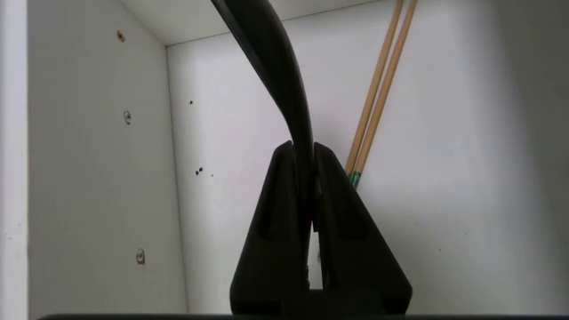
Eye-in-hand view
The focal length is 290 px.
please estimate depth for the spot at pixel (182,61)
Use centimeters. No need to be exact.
It's roughly 28 cm from the lens.
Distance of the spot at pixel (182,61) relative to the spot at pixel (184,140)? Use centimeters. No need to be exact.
approx 8 cm
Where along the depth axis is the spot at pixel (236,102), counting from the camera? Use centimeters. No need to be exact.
27 cm from the camera.
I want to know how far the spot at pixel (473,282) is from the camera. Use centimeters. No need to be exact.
Close to 22 cm.
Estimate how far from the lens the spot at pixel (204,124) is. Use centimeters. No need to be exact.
Somewhere near 27 cm.
